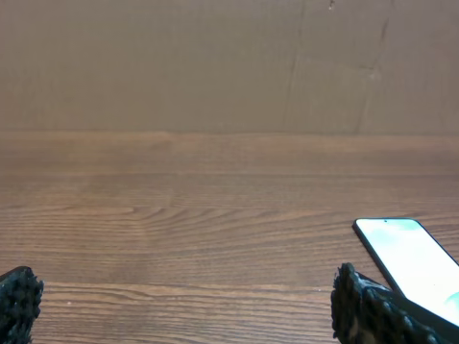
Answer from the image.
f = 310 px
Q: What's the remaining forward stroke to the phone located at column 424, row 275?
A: 0.153 m
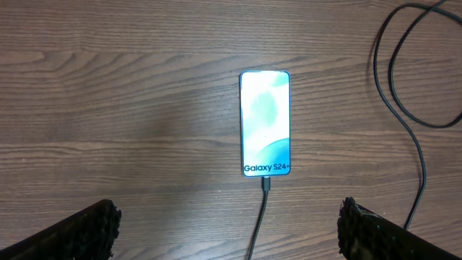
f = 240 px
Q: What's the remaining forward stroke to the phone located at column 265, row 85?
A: 0.269 m
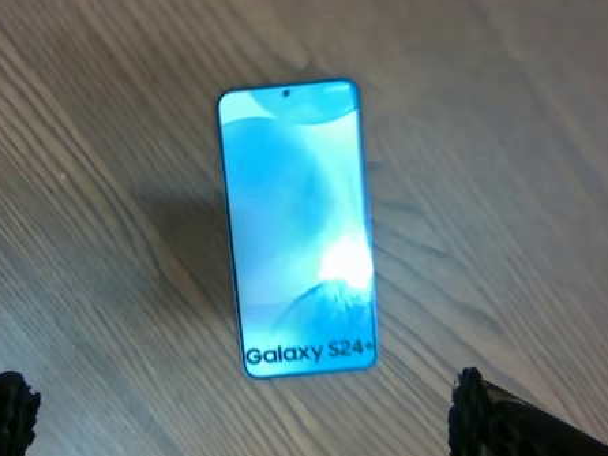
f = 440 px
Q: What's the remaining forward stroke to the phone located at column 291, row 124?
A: 0.165 m
